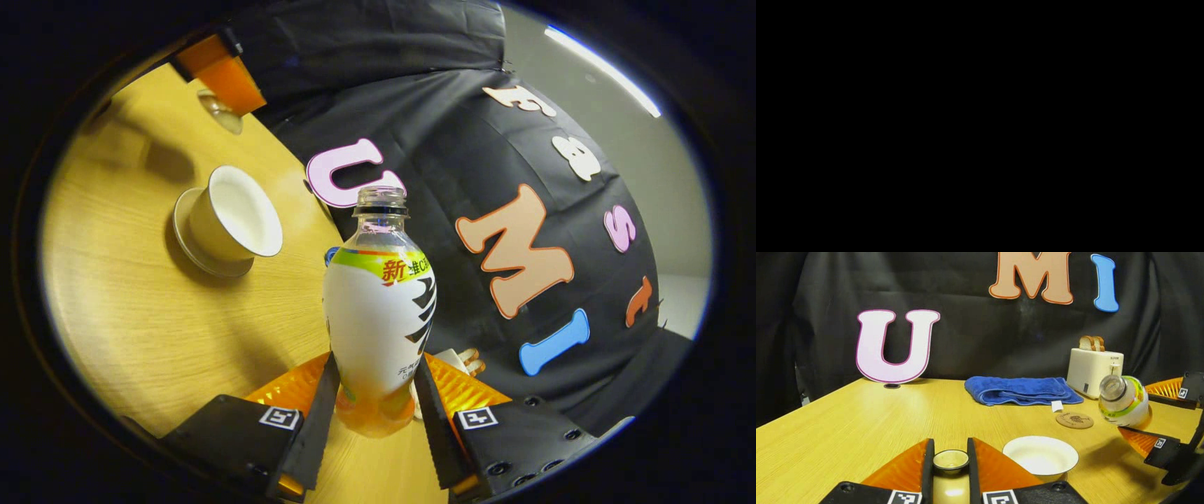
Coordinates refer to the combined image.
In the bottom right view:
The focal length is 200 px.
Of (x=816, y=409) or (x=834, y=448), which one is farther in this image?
(x=816, y=409)

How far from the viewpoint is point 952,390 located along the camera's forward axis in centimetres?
59.7

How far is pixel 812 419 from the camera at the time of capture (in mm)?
274

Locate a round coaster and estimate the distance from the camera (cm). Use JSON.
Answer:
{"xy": [1075, 419], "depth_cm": 39.5}

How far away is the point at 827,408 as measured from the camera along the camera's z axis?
33.7 centimetres

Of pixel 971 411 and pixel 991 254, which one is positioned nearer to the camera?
pixel 971 411

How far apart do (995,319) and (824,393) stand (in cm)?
72.0

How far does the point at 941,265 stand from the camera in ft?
1.863

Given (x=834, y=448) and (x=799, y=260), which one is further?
(x=799, y=260)

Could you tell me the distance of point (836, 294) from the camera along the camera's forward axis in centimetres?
50.2

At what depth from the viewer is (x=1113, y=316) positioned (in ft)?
2.316

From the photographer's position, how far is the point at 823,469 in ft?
0.535

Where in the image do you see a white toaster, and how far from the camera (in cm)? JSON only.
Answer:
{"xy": [1093, 371], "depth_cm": 53.5}

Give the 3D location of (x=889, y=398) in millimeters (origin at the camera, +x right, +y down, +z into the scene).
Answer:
(-231, 66, 471)

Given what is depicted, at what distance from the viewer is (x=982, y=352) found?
0.691 m

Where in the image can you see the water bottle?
(1123, 401)

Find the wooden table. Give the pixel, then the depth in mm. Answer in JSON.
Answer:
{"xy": [847, 436], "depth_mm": 258}

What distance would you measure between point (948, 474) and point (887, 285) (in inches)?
26.93

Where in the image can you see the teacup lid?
(950,462)

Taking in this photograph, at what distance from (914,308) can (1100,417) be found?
2.182 ft

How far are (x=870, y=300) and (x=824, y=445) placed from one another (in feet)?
1.867

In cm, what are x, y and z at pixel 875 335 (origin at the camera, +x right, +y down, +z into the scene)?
(-35.2, -16.0, 58.9)

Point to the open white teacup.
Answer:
(1040,454)
